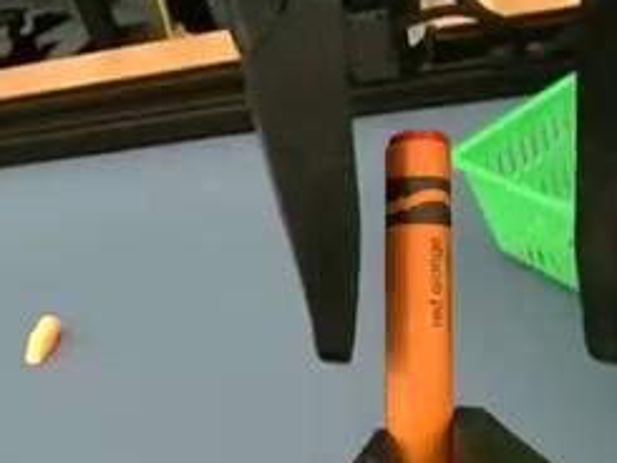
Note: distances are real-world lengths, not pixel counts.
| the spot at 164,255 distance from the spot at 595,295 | 0.36 m. |
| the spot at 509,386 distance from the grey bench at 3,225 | 0.35 m. |
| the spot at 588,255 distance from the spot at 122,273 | 0.36 m. |
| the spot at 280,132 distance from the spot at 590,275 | 0.05 m. |
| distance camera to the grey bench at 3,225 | 0.52 m. |
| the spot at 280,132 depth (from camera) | 0.10 m. |
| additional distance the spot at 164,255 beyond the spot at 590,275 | 0.34 m. |
